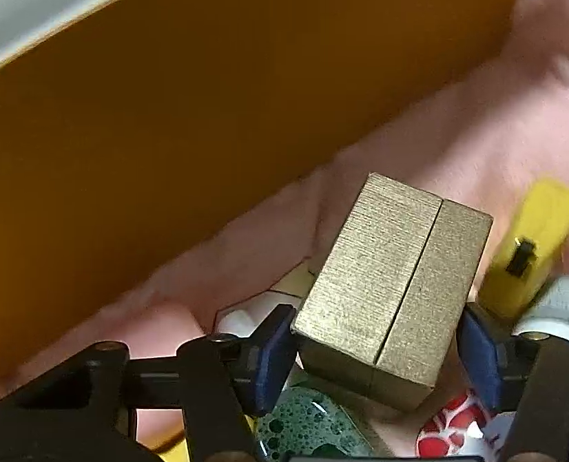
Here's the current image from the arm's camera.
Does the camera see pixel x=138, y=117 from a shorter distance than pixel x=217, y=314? Yes
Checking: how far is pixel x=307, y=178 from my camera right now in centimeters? 20.6
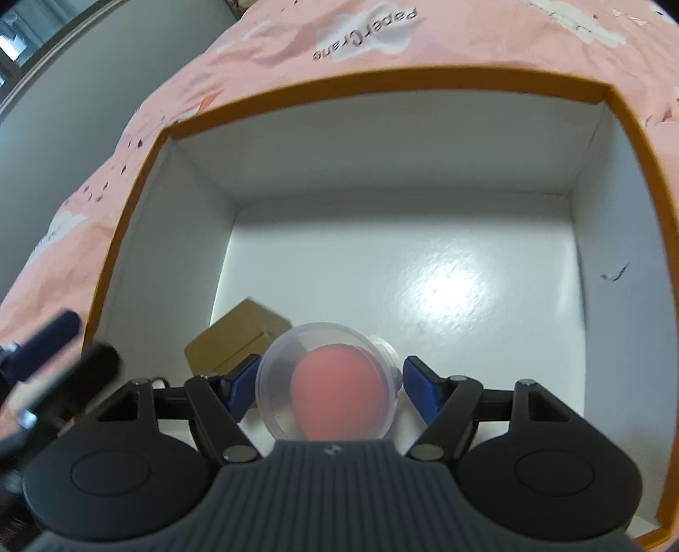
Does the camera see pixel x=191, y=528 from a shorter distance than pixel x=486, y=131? Yes
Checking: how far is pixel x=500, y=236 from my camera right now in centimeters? 20.4
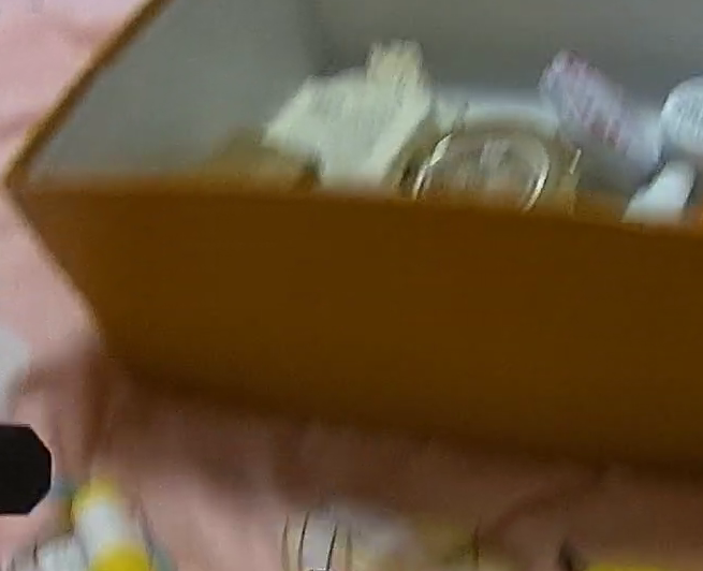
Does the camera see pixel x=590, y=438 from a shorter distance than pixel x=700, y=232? No
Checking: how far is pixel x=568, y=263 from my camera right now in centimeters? 17.3
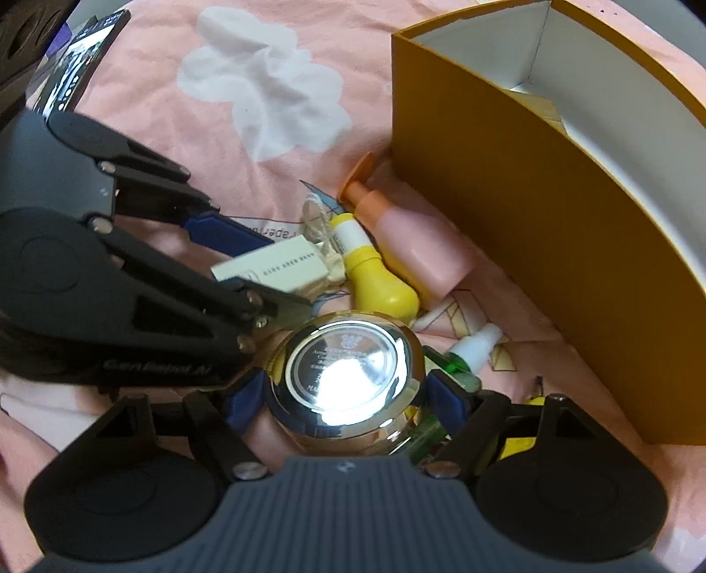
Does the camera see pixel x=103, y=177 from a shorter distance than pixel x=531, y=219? Yes
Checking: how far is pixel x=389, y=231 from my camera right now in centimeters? 19.6
